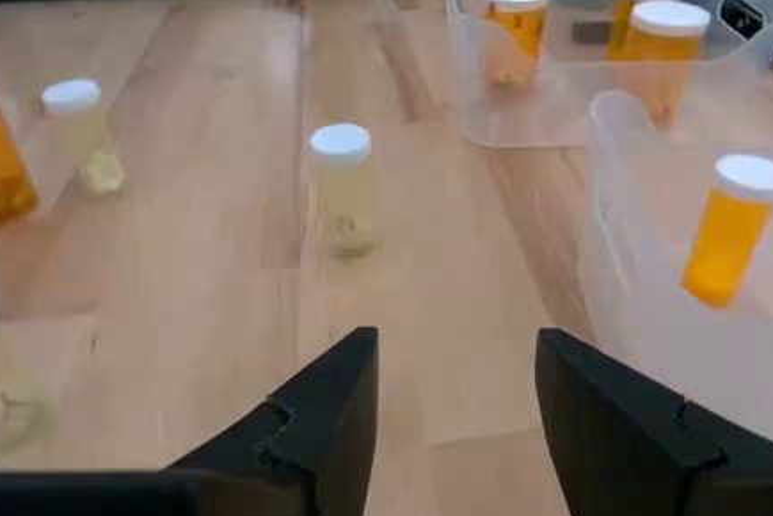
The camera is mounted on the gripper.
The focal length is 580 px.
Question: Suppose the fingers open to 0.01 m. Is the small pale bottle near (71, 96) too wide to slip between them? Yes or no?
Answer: Yes

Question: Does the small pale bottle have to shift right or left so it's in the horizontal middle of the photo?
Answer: Right

